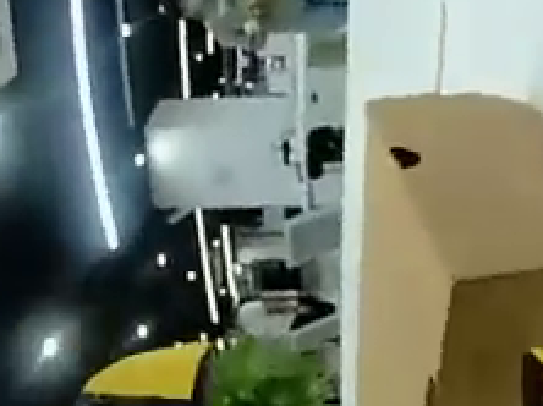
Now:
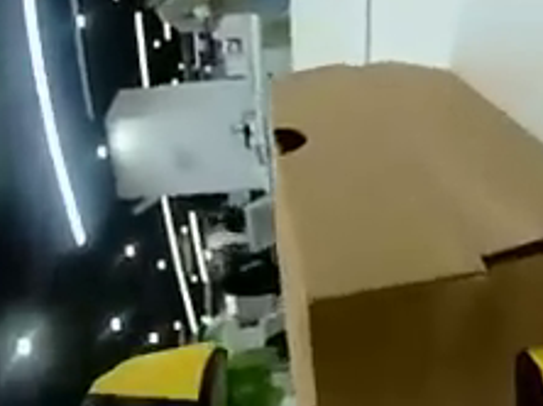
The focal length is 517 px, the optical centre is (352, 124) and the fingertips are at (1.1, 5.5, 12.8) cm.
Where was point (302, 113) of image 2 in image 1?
[411, 135]
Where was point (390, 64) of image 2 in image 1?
[476, 95]
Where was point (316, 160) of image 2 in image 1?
[430, 177]
